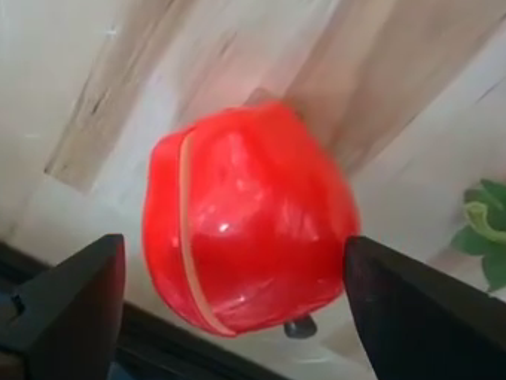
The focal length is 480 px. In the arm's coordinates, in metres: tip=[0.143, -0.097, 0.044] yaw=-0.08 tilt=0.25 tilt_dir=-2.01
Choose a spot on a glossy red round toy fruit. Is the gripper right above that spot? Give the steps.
Glossy red round toy fruit: at (252, 218)
Spot straight below the gripper: (236, 235)
Offset right in the image ≈ 0.004 m
Offset up in the image ≈ 0.003 m
Image right, in the arm's axes = (cos(yaw), sin(yaw)) = (cos(-0.08), sin(-0.08)) = (0.997, -0.080)
Image up, in the arm's axes = (-sin(yaw), cos(yaw)) = (0.080, 0.997)
Move = offset right × image right + offset up × image up = 0.004 × (0.997, -0.080) + 0.003 × (0.080, 0.997) = (0.004, 0.003) m
Target = tip + move = (0.143, -0.097) + (0.004, 0.003) = (0.147, -0.094) m
Distance to move = √(0.004² + 0.003²) = 0.005 m
Lined up (within 0.02 m)? 0.005 < 0.02, so yes
